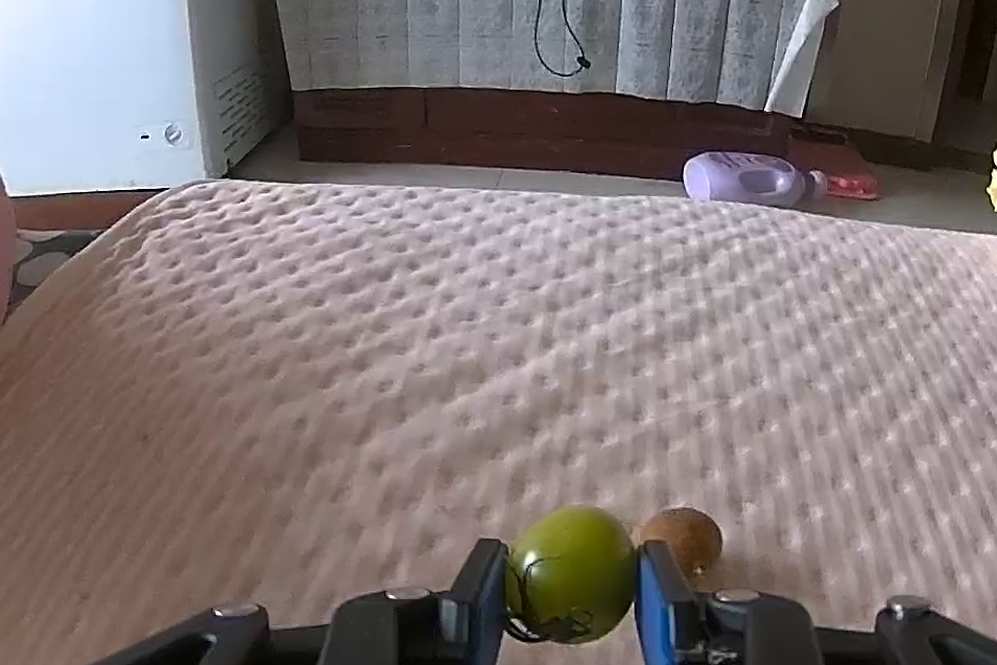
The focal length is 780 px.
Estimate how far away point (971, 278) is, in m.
0.416
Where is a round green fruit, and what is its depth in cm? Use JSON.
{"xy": [571, 577], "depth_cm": 14.6}
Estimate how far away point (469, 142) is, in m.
1.688
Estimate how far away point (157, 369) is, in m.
0.301
